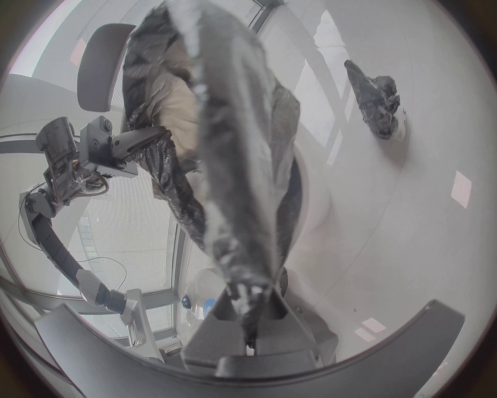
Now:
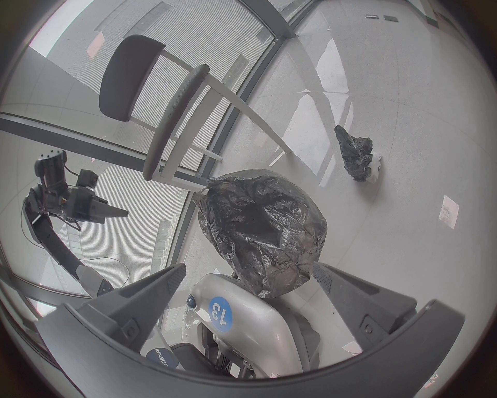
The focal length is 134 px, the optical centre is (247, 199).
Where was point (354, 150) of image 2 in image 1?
[375, 91]
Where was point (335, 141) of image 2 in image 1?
[345, 96]
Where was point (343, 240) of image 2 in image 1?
[368, 218]
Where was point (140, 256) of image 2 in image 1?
[146, 252]
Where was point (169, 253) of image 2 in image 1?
[174, 246]
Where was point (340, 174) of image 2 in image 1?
[357, 133]
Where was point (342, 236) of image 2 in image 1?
[366, 214]
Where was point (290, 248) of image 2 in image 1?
moved
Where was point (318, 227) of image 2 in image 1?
moved
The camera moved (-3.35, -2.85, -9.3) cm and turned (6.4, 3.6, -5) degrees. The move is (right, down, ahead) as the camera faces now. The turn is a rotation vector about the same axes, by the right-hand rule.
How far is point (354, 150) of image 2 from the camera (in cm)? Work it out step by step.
Same point in image 1: (375, 91)
Lens distortion: too large to triangulate
Depth by eye ≈ 24.4 cm
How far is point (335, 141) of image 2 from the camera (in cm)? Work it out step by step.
Same point in image 1: (345, 96)
Lens distortion: too large to triangulate
Depth by eye ≈ 40.7 cm
